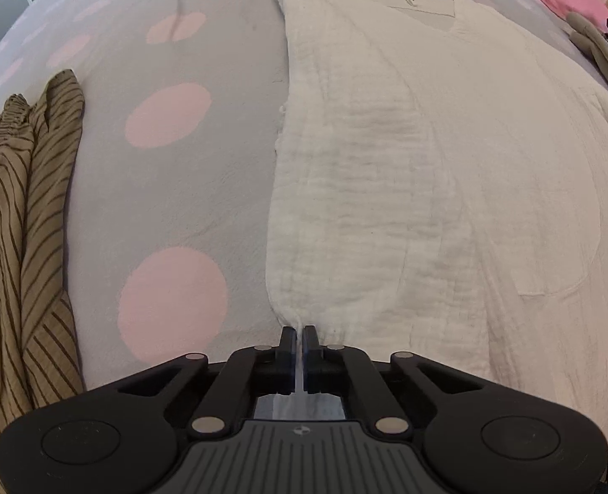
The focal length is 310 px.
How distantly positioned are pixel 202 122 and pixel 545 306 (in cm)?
29.0

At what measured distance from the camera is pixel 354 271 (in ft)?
0.54

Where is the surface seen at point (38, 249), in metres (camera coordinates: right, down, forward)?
(-0.187, -0.001, 0.162)

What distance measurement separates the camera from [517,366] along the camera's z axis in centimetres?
15.7

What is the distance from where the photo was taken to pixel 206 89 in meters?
0.23

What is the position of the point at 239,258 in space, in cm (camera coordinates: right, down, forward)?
(-3.8, 0.7, 18.4)

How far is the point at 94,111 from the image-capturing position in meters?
0.23

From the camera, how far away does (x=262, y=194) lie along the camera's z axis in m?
0.20

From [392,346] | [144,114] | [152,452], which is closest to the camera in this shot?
[152,452]

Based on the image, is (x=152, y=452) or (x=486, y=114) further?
(x=486, y=114)

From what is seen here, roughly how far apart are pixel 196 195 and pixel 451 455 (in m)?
0.20

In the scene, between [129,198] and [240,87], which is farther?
[240,87]

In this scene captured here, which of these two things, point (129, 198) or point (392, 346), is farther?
point (129, 198)

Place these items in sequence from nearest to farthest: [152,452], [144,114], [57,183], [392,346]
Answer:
[152,452]
[392,346]
[57,183]
[144,114]

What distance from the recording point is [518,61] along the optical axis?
282 millimetres

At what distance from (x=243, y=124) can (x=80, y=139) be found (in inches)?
6.01

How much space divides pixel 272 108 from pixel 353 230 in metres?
0.12

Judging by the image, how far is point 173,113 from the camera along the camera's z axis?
0.22 m

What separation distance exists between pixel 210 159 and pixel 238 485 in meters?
0.20

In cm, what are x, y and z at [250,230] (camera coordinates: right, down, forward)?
(-3.3, -1.0, 19.0)

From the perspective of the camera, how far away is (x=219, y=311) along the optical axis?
0.572 feet

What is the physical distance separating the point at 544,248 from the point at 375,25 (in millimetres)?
277

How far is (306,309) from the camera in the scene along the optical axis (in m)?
0.16
